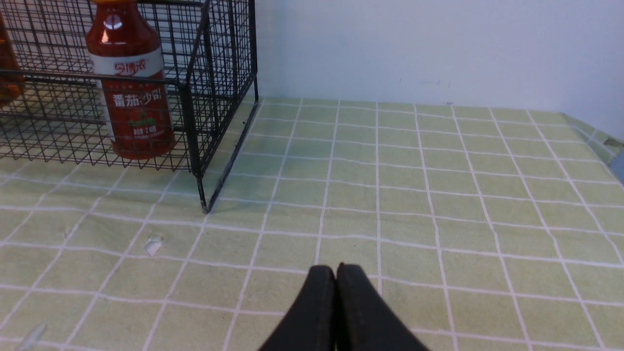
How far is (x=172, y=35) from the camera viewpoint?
52.8 cm

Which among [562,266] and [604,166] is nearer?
[562,266]

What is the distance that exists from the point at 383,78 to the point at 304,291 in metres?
0.508

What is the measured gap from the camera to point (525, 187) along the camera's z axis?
446mm

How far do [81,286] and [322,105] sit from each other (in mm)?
359

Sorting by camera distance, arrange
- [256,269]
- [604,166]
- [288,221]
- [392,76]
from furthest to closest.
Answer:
[392,76], [604,166], [288,221], [256,269]

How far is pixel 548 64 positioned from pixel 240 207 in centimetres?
42.0

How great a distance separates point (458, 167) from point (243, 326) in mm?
286

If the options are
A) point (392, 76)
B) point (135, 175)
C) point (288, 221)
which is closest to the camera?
point (288, 221)

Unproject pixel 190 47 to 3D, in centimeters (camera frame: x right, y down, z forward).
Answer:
(-16.3, -17.0, 55.4)

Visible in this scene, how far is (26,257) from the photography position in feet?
1.111

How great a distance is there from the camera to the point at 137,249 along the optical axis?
13.82 inches

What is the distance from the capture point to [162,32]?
550mm

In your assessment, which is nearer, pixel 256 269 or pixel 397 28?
pixel 256 269

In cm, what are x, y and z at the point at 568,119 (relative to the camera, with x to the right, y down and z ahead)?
(32.3, -8.4, 58.1)

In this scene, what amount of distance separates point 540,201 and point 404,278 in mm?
182

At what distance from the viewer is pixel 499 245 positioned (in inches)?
14.72

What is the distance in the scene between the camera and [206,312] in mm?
306

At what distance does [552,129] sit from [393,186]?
0.255 m

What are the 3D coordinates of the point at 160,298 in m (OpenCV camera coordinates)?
(-0.114, 0.081, 0.314)

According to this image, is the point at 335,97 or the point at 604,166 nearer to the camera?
the point at 604,166

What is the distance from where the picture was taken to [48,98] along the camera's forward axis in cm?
55.3

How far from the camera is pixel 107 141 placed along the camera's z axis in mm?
480
